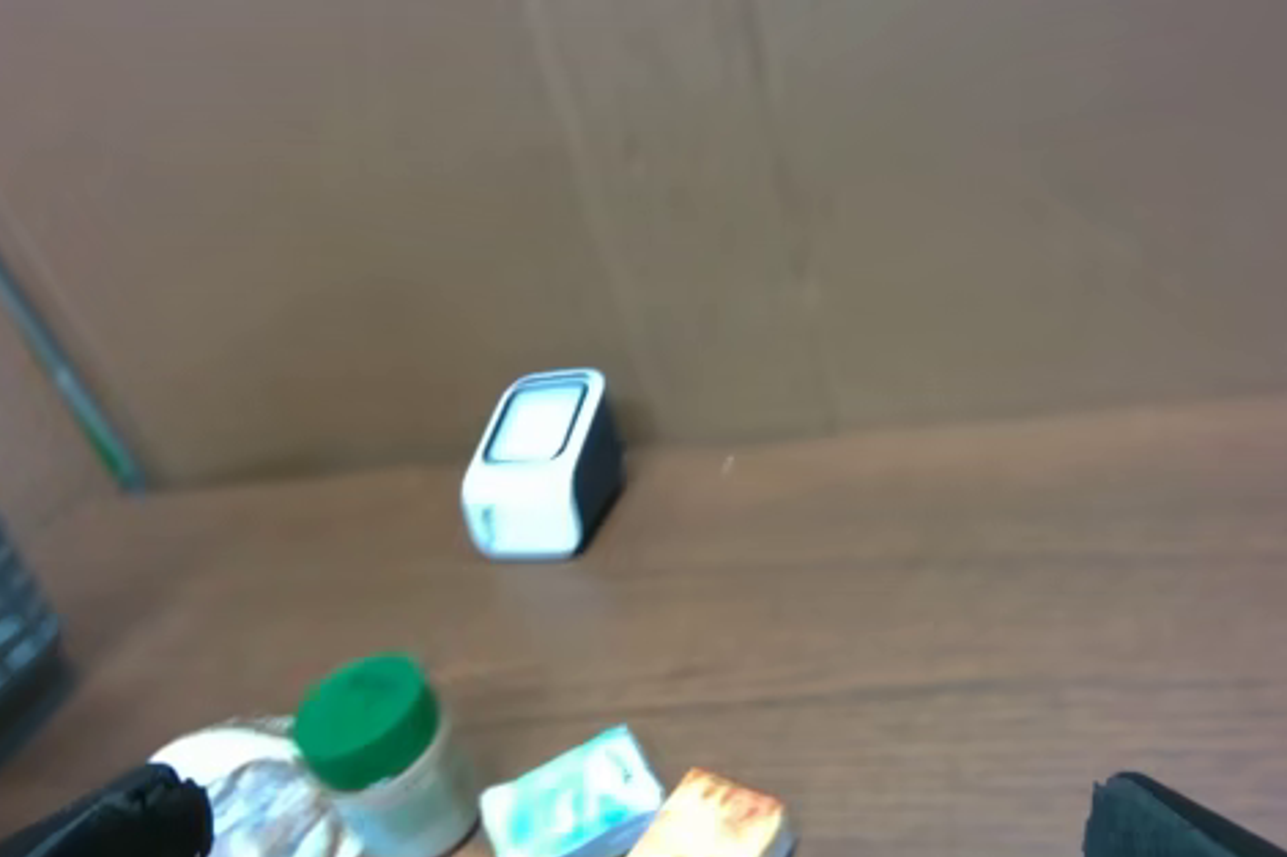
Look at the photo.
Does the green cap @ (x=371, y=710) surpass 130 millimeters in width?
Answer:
No
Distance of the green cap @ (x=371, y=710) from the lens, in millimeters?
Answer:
402 millimeters
